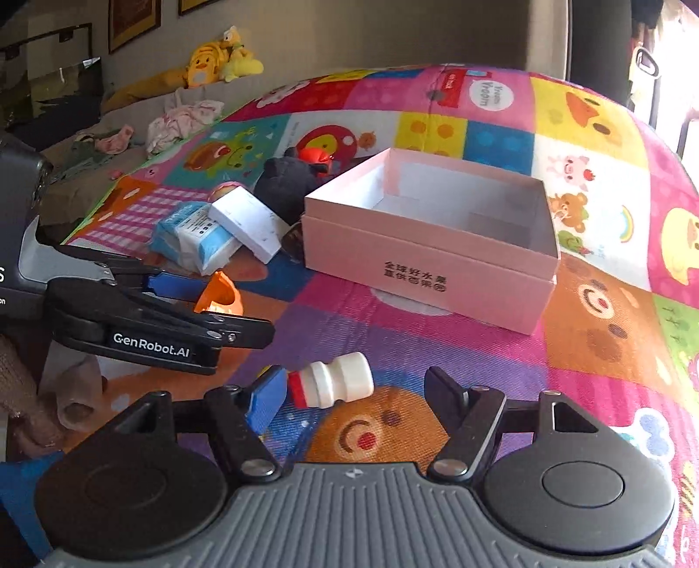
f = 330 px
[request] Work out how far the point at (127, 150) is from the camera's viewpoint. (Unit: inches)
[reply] 50.9 in
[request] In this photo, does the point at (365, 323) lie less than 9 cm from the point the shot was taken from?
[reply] no
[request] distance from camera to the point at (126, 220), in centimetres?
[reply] 40.1 cm
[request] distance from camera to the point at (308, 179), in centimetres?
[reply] 33.2 cm
